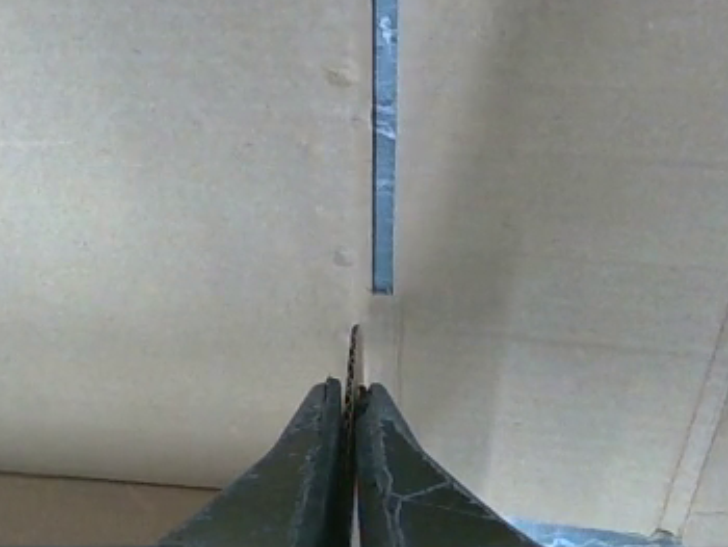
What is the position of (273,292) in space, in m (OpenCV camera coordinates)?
(-0.017, 0.004, 0.153)

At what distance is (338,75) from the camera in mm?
129

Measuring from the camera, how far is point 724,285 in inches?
5.47

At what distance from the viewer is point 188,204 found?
0.474ft

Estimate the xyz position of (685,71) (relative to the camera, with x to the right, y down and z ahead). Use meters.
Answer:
(0.048, -0.030, 0.122)

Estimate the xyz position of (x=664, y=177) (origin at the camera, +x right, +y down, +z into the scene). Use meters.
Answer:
(0.048, -0.015, 0.130)

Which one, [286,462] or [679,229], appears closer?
[286,462]

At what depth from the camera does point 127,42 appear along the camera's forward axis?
129mm

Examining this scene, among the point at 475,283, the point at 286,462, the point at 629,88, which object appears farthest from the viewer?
the point at 475,283

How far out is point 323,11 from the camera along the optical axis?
12.4 cm

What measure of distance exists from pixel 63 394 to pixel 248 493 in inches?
3.82

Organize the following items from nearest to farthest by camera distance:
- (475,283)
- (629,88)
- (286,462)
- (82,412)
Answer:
(286,462), (629,88), (475,283), (82,412)

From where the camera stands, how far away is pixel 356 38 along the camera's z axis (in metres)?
0.125

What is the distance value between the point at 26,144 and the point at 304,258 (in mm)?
52

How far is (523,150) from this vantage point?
0.132 metres

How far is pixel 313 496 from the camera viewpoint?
3.63 inches

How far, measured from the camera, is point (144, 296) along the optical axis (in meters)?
0.157

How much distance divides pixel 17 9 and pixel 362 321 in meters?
0.078

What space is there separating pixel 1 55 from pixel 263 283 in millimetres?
58

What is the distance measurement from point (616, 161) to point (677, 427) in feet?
0.195

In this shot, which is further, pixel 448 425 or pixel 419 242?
pixel 448 425

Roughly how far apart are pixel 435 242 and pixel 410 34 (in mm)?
36

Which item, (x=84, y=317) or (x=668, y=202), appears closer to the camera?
(x=668, y=202)
